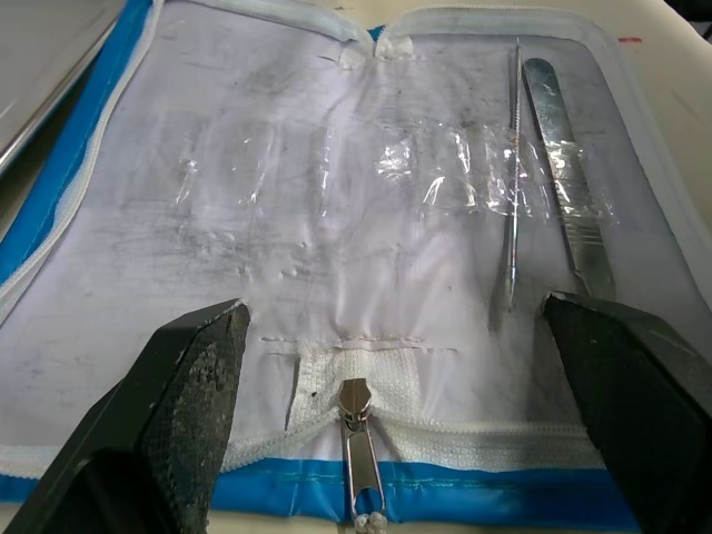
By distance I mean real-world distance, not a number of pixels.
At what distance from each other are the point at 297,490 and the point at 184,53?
0.525ft

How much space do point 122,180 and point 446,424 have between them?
11.3 cm

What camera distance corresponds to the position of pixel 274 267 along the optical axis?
112mm

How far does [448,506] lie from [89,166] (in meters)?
0.13

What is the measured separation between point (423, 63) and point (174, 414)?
5.70 inches

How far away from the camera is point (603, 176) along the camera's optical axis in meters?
0.13

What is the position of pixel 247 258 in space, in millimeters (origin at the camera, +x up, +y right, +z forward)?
(2, -28, 113)

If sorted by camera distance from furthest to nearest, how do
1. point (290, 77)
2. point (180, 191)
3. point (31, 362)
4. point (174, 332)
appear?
1. point (290, 77)
2. point (180, 191)
3. point (31, 362)
4. point (174, 332)

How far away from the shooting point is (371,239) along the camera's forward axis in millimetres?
115

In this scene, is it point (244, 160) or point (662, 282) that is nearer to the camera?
point (662, 282)

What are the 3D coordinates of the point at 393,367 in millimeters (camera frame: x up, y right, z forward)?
(-22, 8, 96)

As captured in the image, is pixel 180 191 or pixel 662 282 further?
pixel 180 191

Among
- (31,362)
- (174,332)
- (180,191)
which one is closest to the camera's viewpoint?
(174,332)

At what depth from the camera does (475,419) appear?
0.09m

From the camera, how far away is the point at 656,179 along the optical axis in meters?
0.12

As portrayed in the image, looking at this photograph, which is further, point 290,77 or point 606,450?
point 290,77

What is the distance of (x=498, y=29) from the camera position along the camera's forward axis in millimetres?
172

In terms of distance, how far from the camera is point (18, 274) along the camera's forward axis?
109 mm

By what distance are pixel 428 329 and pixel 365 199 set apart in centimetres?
4.2

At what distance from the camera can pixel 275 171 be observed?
130 mm

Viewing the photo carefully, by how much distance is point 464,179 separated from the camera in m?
0.12

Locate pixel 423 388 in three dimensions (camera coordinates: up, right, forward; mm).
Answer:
(-26, 14, 93)
